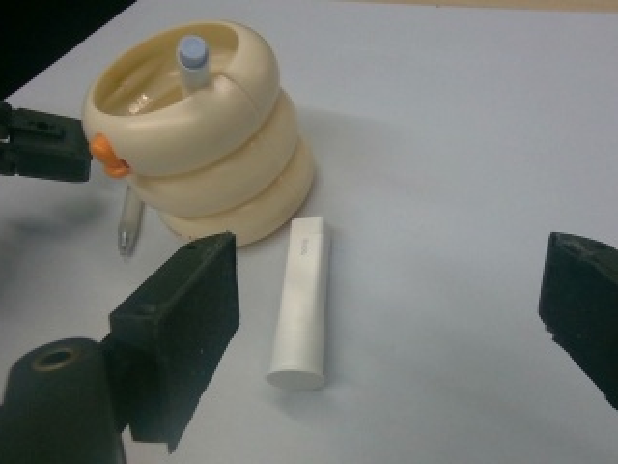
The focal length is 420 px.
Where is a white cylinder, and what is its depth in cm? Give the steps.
Location: (304, 298)
Edges: (296, 389), (301, 219)
Size in pixels = sqrt((301 - 296)^2 + (389 - 219)^2) = 170 px
Actual size ≈ 8.8 cm
Distance = focal length * actual size / size in pixels = 420 * 8.8 / 170 = 21.7 cm
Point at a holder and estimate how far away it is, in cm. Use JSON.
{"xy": [203, 136], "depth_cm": 18.6}
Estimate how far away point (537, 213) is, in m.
0.224
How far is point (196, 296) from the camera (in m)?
0.077
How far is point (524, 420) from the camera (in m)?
0.170
